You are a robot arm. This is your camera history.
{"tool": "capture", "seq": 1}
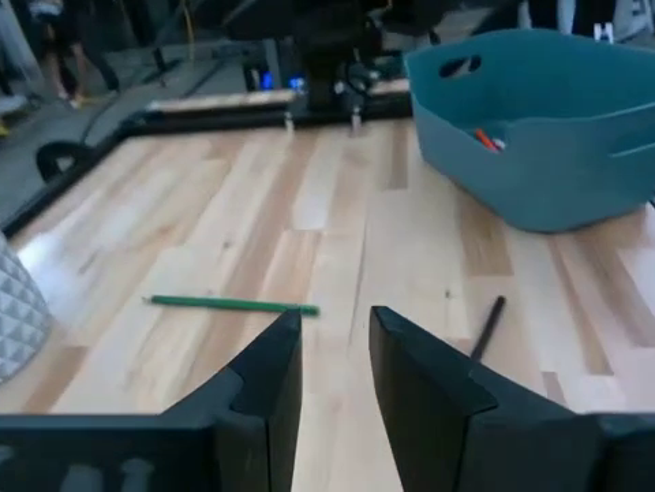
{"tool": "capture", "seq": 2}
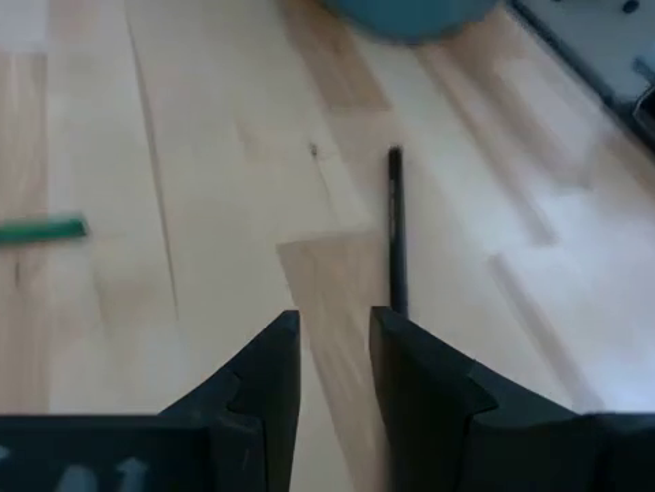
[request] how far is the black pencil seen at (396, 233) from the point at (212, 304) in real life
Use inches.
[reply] 3.4
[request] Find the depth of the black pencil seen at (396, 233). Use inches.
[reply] 7.9
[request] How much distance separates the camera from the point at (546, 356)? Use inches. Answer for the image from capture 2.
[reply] 7.2
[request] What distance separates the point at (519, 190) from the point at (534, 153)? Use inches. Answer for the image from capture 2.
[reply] 1.4
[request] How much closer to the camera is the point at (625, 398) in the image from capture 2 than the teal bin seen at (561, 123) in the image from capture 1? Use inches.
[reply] 6.7
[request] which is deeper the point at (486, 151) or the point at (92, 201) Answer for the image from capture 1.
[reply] point at (92, 201)
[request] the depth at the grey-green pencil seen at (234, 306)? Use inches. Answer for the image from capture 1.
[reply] 15.7
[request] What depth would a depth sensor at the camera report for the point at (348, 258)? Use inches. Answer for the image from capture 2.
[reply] 7.5
